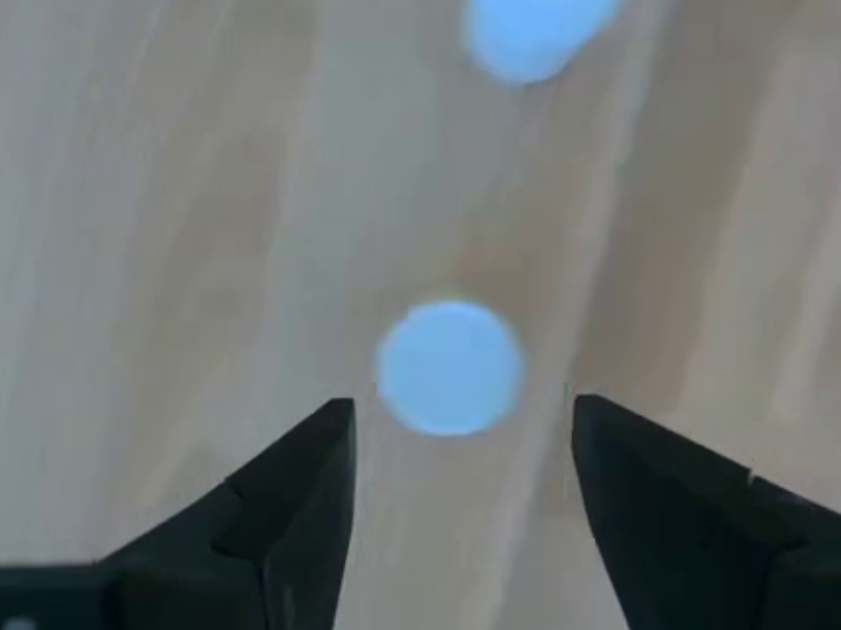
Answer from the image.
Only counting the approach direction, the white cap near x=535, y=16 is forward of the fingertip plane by 4 cm.
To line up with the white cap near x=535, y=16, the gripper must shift right.
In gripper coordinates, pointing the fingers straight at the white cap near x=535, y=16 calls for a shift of 1 cm to the right and 7 cm up.
